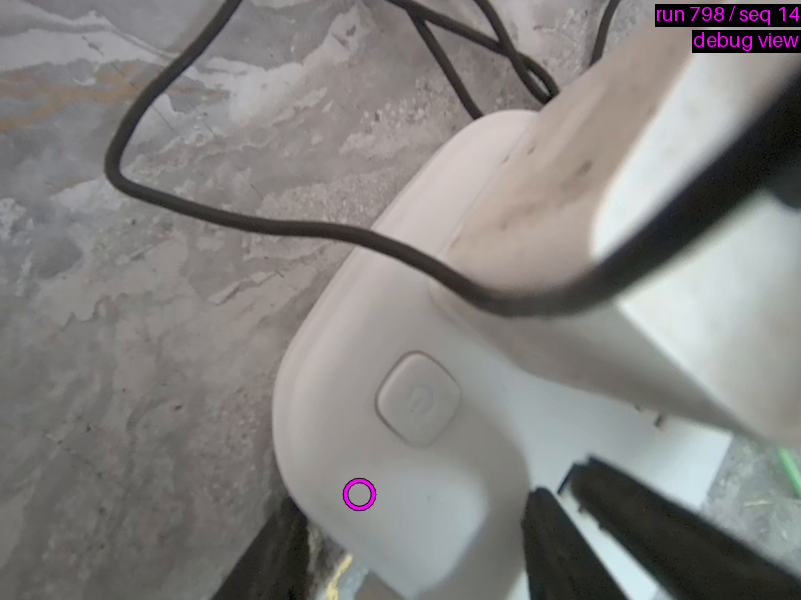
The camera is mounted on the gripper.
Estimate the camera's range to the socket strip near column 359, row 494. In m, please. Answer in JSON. {"estimate_m": 0.088}
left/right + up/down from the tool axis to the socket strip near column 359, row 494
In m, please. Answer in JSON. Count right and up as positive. {"right_m": -0.010, "up_m": 0.010}
